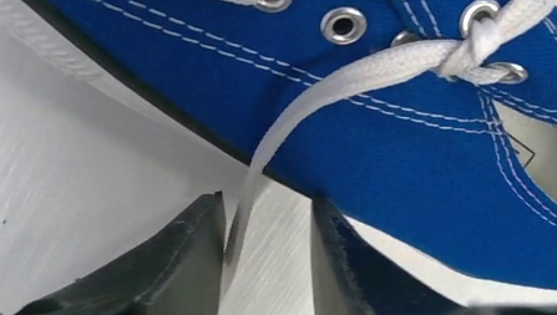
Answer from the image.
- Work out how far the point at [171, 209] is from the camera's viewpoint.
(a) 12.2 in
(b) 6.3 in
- b
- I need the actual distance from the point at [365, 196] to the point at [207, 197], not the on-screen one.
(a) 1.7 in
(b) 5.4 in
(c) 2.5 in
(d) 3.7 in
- a
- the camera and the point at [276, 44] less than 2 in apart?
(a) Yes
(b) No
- b
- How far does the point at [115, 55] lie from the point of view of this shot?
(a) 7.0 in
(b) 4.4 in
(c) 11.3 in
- b
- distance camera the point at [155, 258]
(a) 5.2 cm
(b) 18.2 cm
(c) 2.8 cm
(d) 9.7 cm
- d
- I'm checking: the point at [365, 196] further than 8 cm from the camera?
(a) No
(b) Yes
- b
